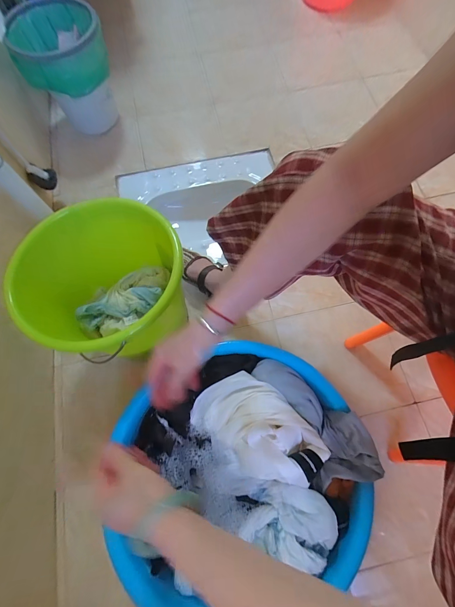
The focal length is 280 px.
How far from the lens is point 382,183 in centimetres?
27.6

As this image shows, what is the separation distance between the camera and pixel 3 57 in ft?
2.975

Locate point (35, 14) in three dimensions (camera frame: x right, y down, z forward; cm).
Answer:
(-51.7, -77.6, 80.3)

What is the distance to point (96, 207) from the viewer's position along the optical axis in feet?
1.887

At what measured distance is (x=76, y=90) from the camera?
87.6 cm

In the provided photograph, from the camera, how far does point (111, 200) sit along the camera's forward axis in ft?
1.879

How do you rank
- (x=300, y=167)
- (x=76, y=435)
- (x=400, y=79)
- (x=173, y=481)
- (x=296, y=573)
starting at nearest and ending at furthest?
(x=296, y=573)
(x=300, y=167)
(x=173, y=481)
(x=76, y=435)
(x=400, y=79)

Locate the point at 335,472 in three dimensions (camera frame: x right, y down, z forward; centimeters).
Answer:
(19.6, 30.8, 47.9)

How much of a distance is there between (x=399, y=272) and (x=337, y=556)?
491mm

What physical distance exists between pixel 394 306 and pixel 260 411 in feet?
0.976

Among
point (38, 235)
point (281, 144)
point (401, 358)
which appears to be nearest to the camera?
point (401, 358)

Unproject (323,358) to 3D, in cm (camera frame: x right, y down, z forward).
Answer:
(26.3, 15.1, 73.9)

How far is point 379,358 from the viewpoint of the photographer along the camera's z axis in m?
0.727

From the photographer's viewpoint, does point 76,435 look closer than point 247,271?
No

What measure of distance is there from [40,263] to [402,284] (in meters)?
0.718

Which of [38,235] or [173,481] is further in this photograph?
[38,235]

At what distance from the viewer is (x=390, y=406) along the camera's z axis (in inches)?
27.06

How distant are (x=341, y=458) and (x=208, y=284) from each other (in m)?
0.489

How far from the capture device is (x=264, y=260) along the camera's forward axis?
0.322 meters

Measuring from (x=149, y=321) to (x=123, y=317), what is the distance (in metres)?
0.206

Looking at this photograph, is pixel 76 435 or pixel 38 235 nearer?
pixel 38 235

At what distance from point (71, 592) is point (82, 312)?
61.2 centimetres

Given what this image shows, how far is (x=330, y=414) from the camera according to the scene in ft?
1.741
